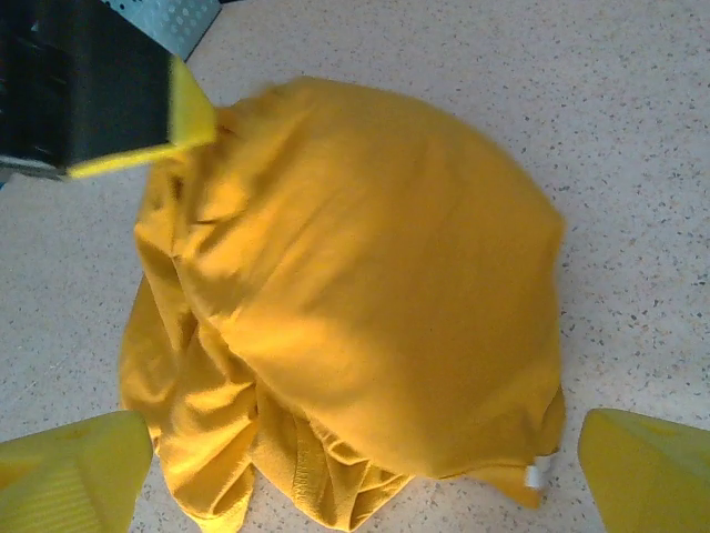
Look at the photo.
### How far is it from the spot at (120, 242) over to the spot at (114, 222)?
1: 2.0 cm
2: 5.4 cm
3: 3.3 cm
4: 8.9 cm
3

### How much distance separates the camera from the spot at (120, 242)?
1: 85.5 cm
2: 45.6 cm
2

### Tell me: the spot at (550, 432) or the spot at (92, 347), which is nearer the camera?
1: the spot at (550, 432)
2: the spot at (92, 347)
1

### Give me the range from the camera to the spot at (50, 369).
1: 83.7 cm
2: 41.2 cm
2

